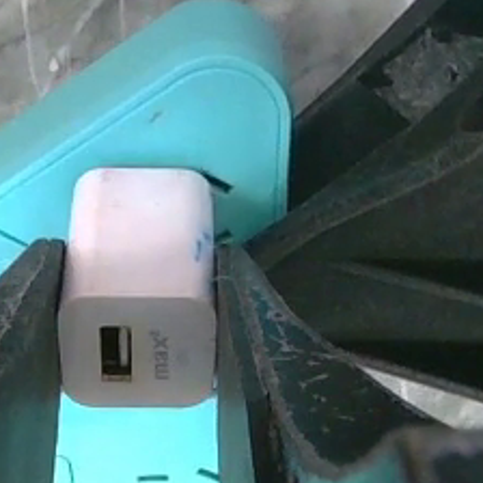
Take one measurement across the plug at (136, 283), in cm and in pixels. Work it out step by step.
Real size ≈ 4.1 cm
Edge pixels: (136, 169), (136, 406)
Size in pixels = 406 - 169 = 237 px
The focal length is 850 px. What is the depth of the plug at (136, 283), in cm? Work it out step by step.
Distance from the camera = focal length * real size / size in pixels = 850 * 4.1 / 237 = 14.7 cm
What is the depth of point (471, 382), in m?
0.156
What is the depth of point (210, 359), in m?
0.134
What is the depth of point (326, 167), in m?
0.189
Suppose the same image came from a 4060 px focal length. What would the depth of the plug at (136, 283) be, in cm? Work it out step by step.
Distance from the camera = focal length * real size / size in pixels = 4060 * 4.1 / 237 = 70.2 cm
